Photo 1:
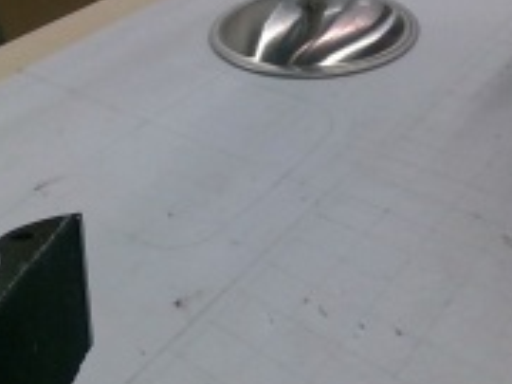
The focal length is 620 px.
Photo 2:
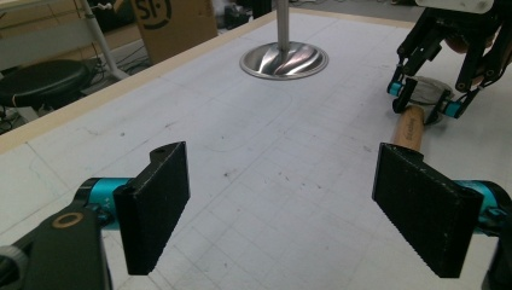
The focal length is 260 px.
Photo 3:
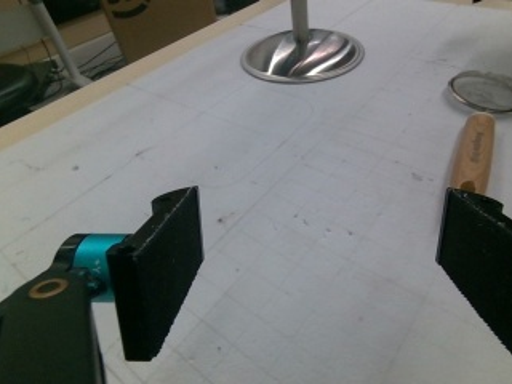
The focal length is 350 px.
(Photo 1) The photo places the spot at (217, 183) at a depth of 31.9 cm.
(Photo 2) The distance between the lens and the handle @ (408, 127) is 26.3 cm.
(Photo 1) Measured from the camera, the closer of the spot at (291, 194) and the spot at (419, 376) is the spot at (419, 376).
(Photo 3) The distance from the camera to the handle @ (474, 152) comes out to 23.0 cm.
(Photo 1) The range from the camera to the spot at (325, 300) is 25.3 cm.
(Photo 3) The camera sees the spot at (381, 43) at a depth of 41.5 cm.
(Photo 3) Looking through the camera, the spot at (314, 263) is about 21.1 cm away.
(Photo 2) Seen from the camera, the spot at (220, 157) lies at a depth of 27.9 cm.
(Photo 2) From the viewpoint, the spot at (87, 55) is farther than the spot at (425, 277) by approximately 187.7 cm.
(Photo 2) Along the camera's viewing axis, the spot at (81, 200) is 7.6 cm out.
